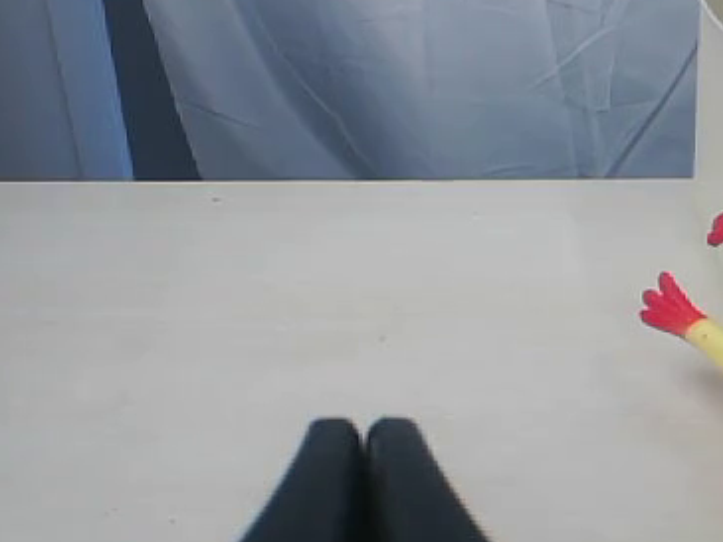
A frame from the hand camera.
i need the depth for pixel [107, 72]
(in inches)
39.8 in
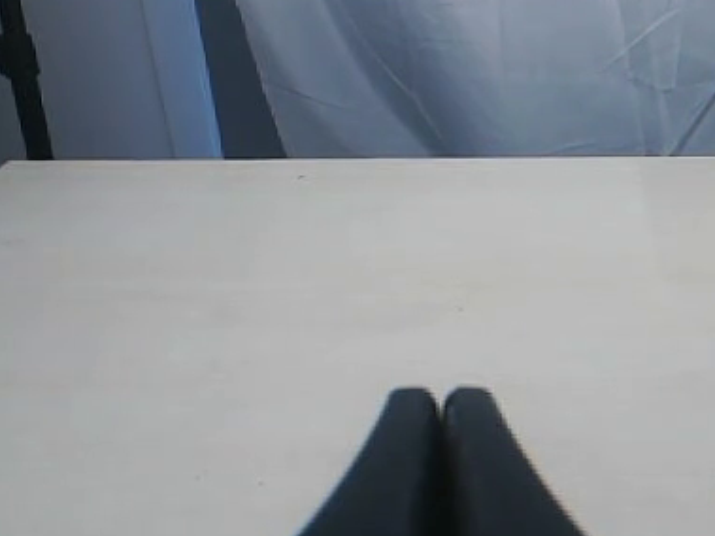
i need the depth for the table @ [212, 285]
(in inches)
22.2 in
